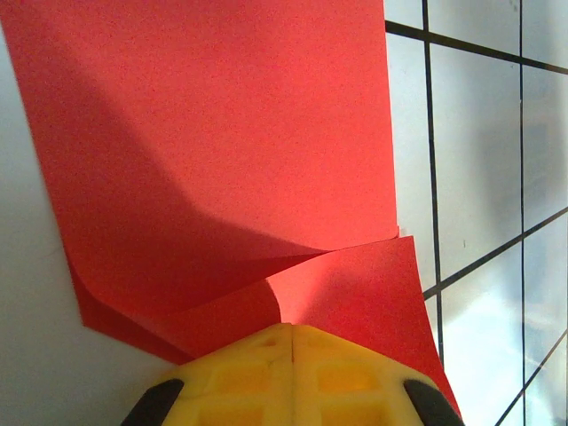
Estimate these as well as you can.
Relative to where the hand is now, is the red paper at 358,293 left or right?
Right.
how far ahead of the gripper tips is the red paper at 358,293 along its axis
1.9 cm.
